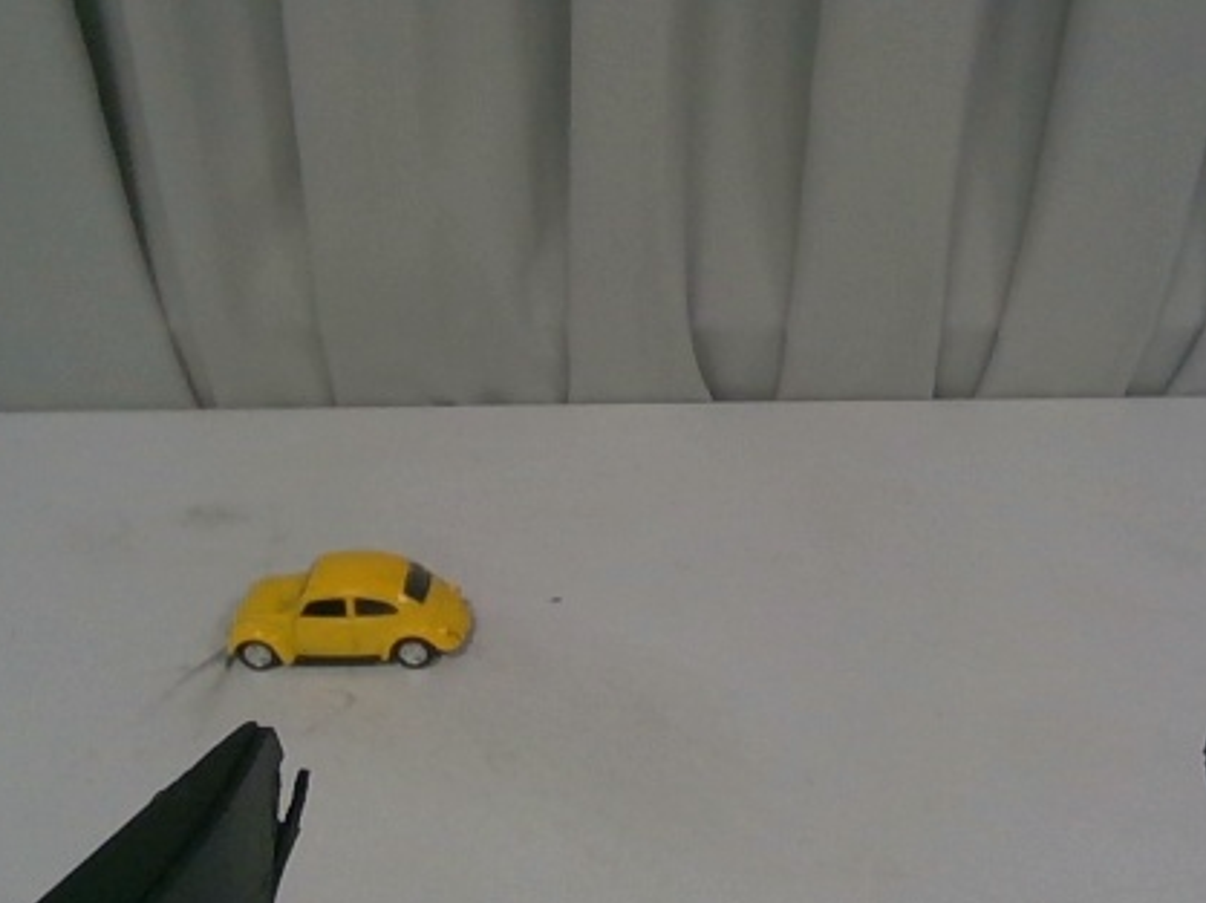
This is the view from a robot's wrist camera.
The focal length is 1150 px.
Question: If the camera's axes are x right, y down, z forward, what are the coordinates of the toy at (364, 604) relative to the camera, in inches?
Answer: (-4.0, 2.2, 19.2)

